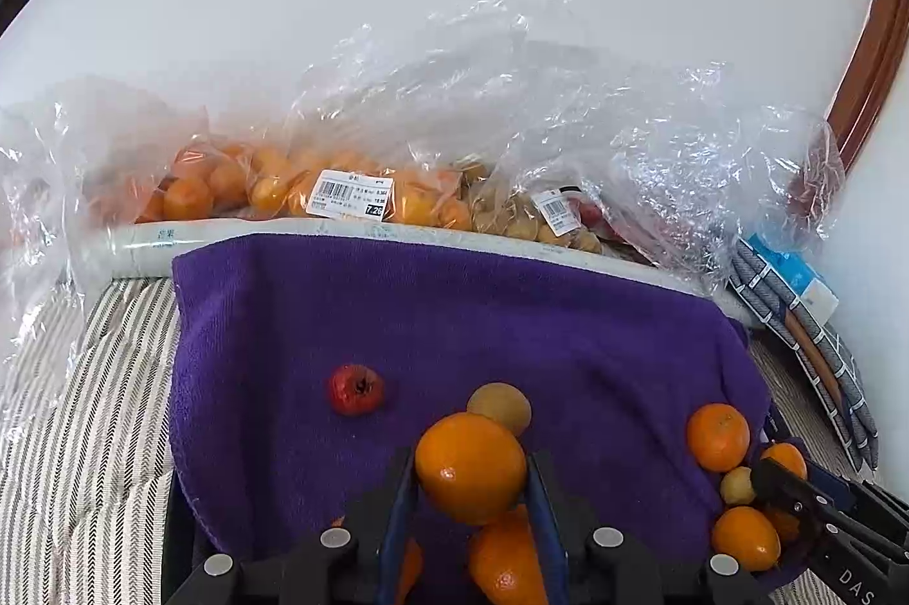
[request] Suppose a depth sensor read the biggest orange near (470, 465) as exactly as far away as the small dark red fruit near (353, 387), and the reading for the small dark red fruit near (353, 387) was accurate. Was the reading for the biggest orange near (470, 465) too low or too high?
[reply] too high
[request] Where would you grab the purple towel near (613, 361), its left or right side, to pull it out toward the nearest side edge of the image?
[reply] right
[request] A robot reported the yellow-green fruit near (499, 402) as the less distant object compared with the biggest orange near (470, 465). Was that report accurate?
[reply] no
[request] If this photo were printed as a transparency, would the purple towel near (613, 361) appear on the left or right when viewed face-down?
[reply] left
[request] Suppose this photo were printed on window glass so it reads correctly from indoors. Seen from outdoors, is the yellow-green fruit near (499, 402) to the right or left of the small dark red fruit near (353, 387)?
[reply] left
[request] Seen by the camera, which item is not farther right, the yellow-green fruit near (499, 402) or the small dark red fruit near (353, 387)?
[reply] the small dark red fruit
